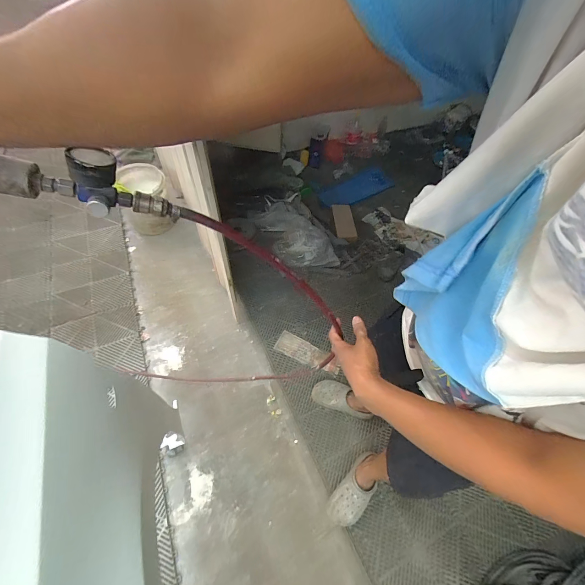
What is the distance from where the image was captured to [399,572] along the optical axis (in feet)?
3.366

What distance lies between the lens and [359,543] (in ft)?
3.490

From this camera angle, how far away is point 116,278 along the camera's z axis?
162.1 centimetres

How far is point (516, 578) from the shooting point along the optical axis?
1021 mm

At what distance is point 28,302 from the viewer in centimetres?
149.8

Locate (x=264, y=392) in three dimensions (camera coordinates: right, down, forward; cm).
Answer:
(-13.1, 46.6, 135.7)

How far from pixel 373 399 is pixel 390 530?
1010mm

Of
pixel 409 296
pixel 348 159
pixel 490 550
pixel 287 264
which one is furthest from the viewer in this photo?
pixel 348 159

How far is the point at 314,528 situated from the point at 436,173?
217.1cm

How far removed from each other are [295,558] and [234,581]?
22.1 cm

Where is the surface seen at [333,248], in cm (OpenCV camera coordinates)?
(25.4, -26.8, 178.5)

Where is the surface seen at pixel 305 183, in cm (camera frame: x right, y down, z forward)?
(9.1, -76.2, 203.3)

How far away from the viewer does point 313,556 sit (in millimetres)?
1034

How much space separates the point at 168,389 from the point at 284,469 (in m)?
0.607

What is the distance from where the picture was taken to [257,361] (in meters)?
1.411

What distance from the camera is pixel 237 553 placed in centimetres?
104.3

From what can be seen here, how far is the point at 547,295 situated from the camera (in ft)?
0.652

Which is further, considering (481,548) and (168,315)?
(168,315)

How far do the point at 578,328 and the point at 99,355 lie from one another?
1.637 meters

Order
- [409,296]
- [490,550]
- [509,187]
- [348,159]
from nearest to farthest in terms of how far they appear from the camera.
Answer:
[509,187], [409,296], [490,550], [348,159]

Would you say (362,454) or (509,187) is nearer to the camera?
(509,187)

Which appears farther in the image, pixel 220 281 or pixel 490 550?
pixel 220 281

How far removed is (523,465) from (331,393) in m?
1.064
